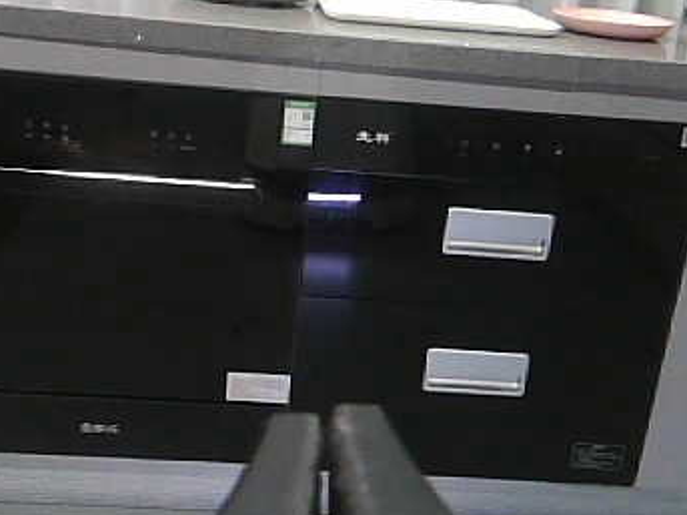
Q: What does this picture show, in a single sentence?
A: It shows black built-in kitchen appliances under a grey counter, seen from behind a dark two-fingered gripper.
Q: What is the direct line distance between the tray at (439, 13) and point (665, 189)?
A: 45 cm.
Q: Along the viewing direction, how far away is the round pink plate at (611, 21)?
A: 166 cm.
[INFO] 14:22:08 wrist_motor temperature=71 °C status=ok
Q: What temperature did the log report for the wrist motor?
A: 71 °C
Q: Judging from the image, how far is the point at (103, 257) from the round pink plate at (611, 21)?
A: 91 cm.
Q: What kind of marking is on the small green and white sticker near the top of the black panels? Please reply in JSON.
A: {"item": "green and white sticker", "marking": "small printed label with what looks like a square code"}
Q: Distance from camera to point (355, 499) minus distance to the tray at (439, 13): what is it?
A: -152 cm.
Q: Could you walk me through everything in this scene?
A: Glossy black built-in appliances sit beneath a grey countertop, with a long horizontal handle on the left one and two silver recessed handles on the right one. A white tray-like item and a pinkish plate rest on the counter above, and a small bluish-white light glows near the middle. Two dark gripper fingers reach in from the bottom of the view.
